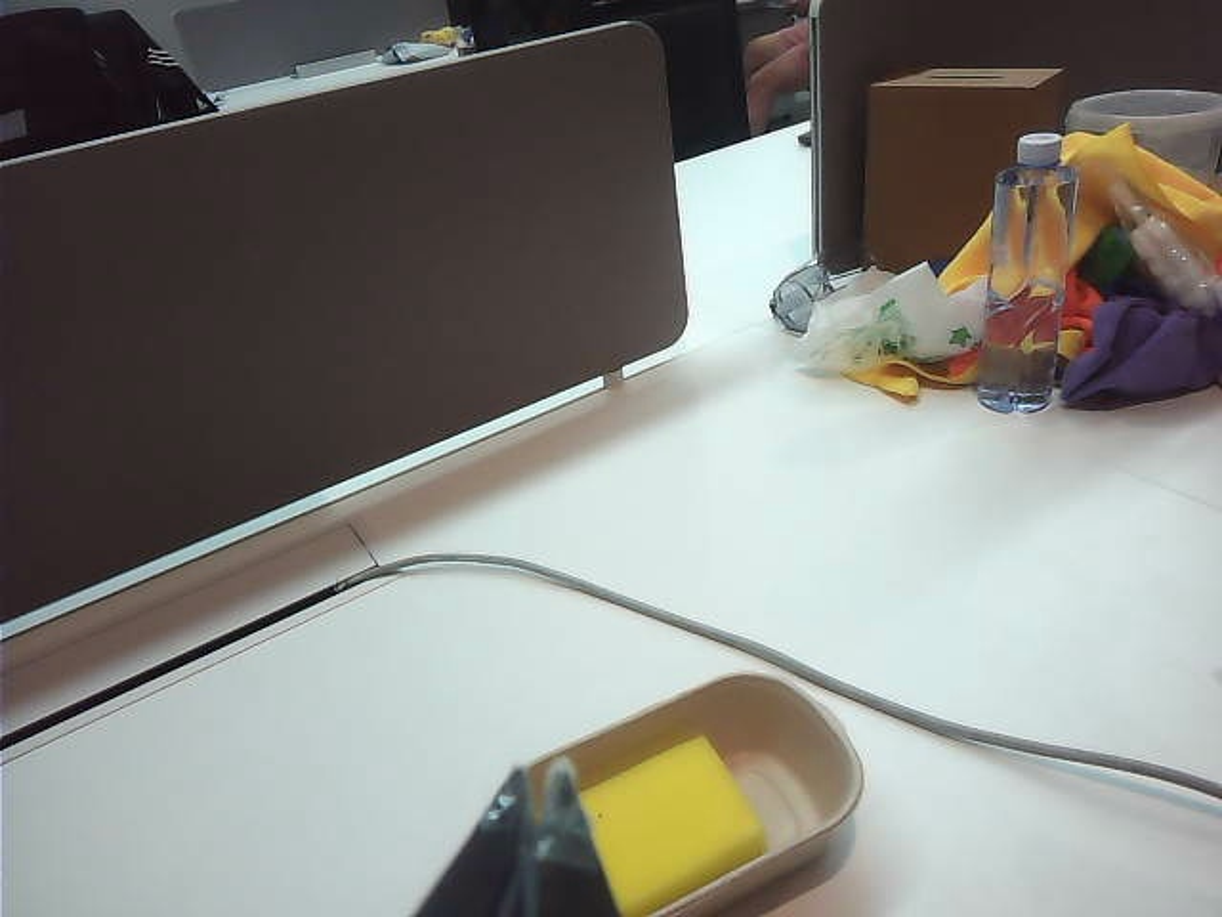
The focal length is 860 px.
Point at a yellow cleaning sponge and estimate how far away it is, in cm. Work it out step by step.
Position in the image: (669, 824)
Opposite edges: (603, 860), (740, 788)
Apparent span = √((740 − 603)² + (860 − 788)²) = 155 px
True span ≈ 8.1 cm
Depth = focal length × true span ÷ apparent span = 860 × 8.1 ÷ 155 = 44.9 cm
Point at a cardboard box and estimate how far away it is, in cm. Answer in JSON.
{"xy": [955, 155], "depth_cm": 92.2}
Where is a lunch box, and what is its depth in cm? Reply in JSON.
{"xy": [825, 755], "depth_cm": 47.8}
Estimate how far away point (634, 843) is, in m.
0.446
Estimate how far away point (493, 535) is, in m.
0.751
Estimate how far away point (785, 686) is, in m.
0.491
